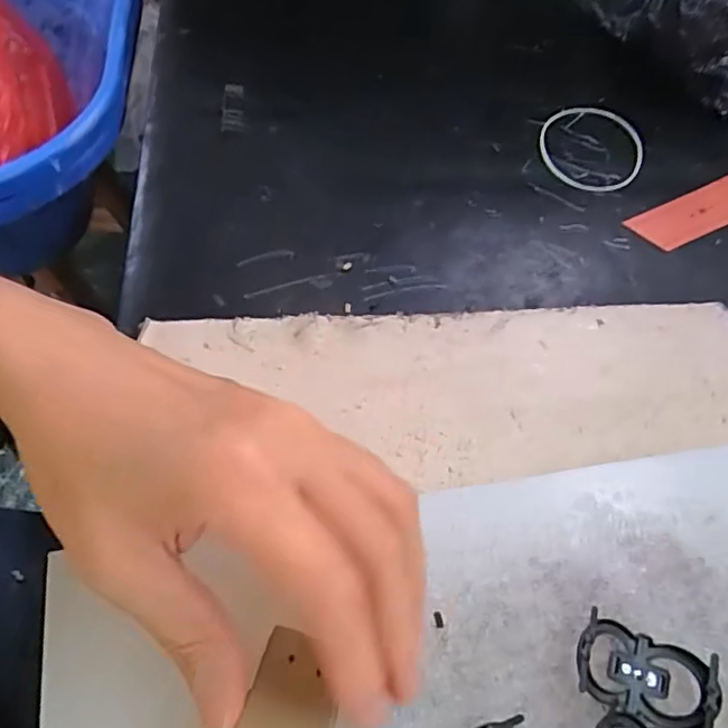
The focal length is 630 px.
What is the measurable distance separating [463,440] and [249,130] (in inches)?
9.90

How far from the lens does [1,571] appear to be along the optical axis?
33.5 centimetres

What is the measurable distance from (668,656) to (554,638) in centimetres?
3.9

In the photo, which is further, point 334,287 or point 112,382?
point 334,287

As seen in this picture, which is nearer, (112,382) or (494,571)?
(112,382)

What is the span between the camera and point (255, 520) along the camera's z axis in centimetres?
15.2

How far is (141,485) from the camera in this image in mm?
161

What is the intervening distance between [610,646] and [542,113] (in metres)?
0.35

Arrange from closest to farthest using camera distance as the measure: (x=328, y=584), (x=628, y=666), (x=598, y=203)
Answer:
(x=328, y=584) < (x=628, y=666) < (x=598, y=203)

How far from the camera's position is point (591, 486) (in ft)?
0.81

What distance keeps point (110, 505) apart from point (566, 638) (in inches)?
6.24

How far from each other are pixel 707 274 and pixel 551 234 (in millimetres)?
94

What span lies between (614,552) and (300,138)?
31.3cm

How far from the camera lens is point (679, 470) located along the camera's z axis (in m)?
0.25

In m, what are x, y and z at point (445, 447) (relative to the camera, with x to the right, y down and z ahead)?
(0.036, 0.037, 0.272)

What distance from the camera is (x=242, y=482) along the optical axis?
0.15m

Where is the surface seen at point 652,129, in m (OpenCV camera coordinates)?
(0.197, -0.160, 0.431)

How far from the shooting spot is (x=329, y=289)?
0.34 metres

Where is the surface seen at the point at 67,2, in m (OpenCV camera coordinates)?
(-0.346, -0.421, 0.766)

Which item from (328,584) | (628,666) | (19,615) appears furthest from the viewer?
(19,615)

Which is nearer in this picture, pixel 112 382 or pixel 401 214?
pixel 112 382

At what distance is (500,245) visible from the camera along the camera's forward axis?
36.7 centimetres

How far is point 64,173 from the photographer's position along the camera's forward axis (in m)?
0.42
